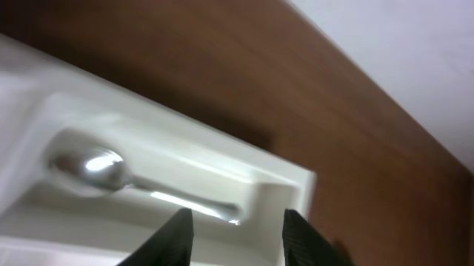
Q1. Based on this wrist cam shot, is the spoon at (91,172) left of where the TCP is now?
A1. yes

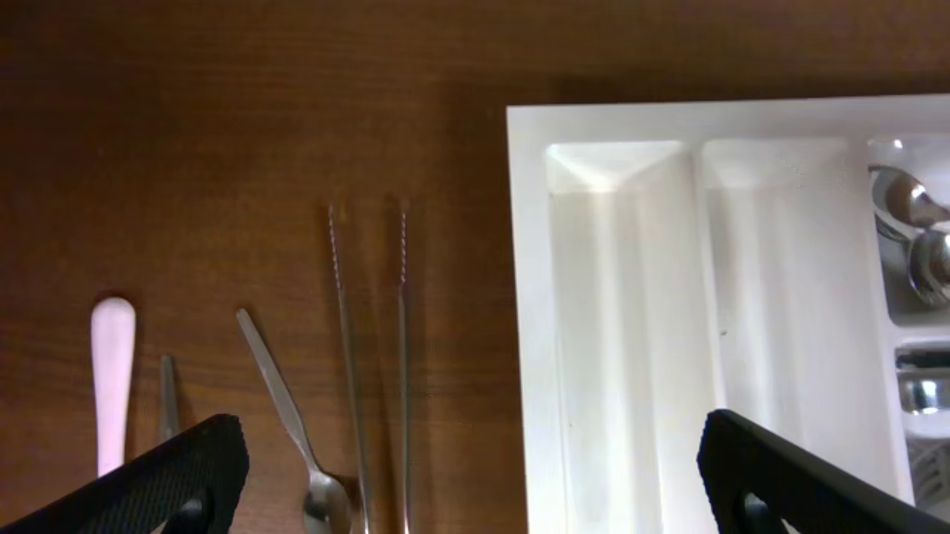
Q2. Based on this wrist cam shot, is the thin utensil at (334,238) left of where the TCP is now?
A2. yes

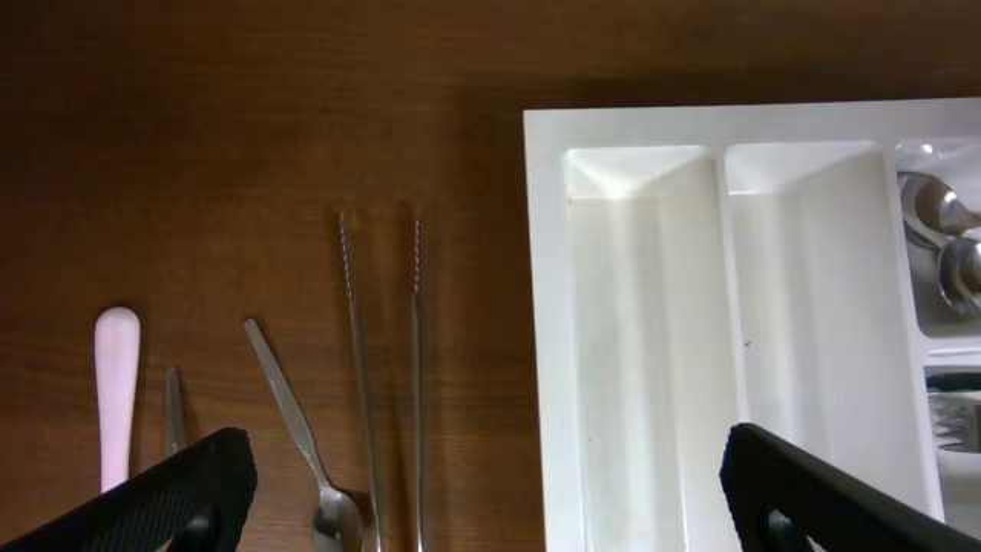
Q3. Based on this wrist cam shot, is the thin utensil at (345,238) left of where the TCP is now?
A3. yes

